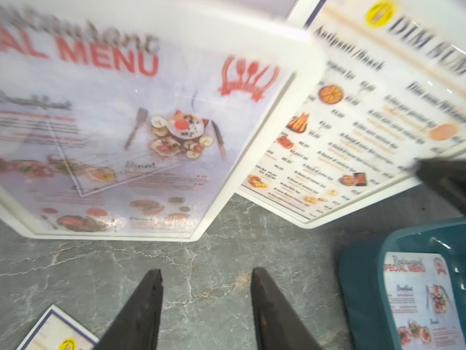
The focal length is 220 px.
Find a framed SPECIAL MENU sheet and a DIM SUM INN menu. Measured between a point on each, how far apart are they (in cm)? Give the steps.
Framed SPECIAL MENU sheet: at (99, 102), depth ≈ 8.7 cm
DIM SUM INN menu: at (405, 99), depth ≈ 15.5 cm
Gap across the image ≈ 18.7 cm
Depth gap = 15.5 - 8.7 = 6.8 cm
Distance = √(gap across the image² + depth gap²) = √(18.7² + 6.8²) = 19.9 cm
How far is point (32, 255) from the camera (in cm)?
20.8
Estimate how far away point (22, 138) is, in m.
0.101
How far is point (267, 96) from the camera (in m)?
0.088
